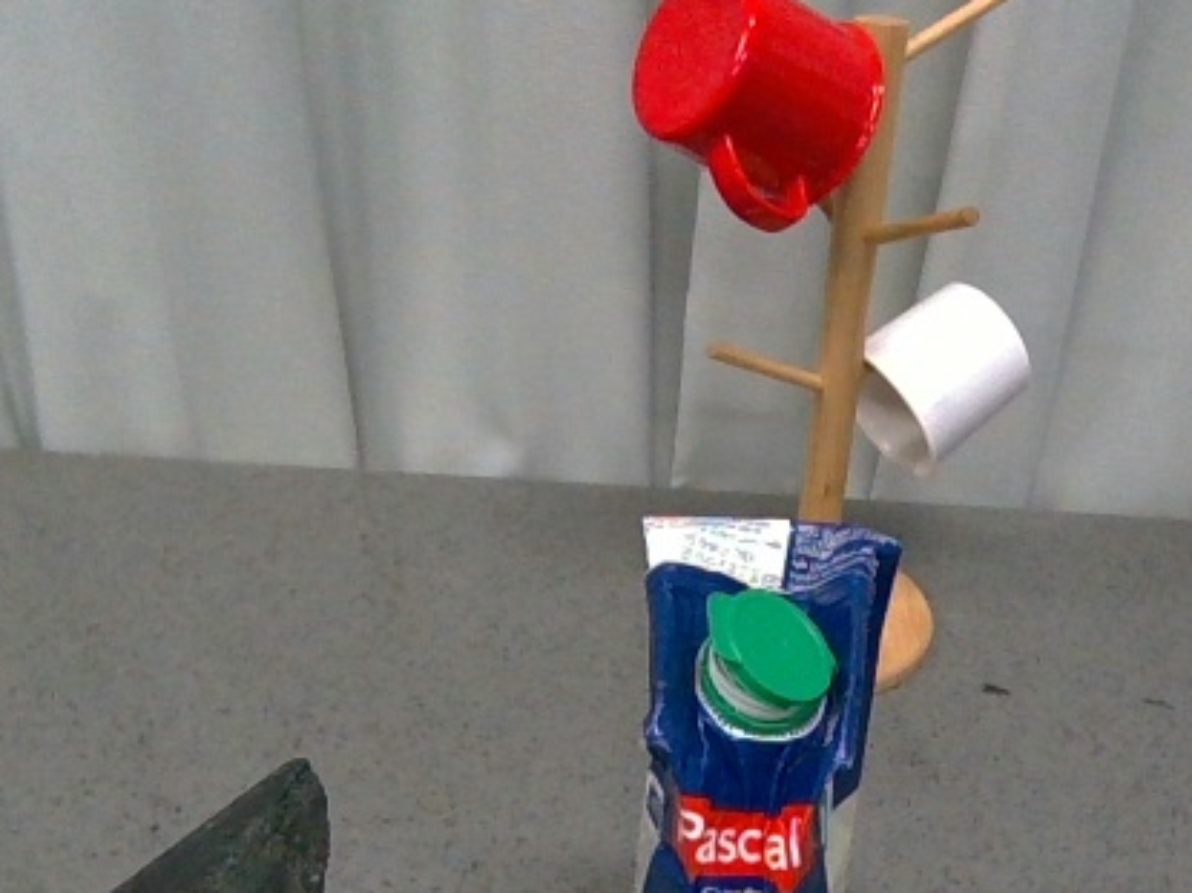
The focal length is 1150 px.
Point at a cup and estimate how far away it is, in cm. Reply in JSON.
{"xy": [765, 87], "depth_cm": 40.3}
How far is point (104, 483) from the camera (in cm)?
68.8
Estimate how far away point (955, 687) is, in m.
0.570
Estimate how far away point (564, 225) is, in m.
0.629
